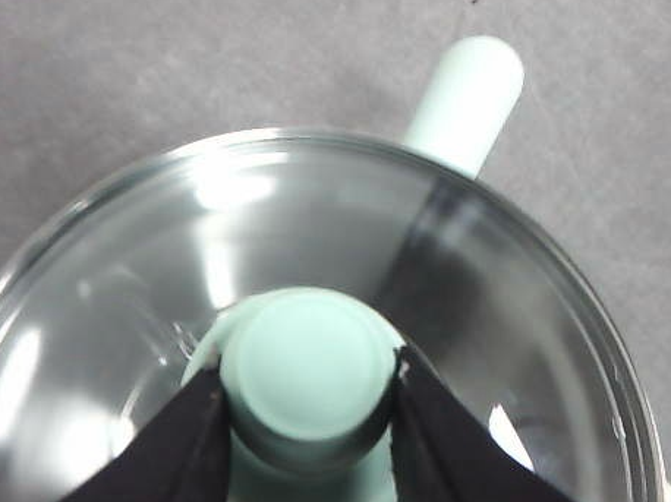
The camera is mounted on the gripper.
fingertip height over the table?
The tips are 18.0 centimeters up.

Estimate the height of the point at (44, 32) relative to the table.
It's 0.0 centimeters up.

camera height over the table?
The camera is at 30.2 centimeters.

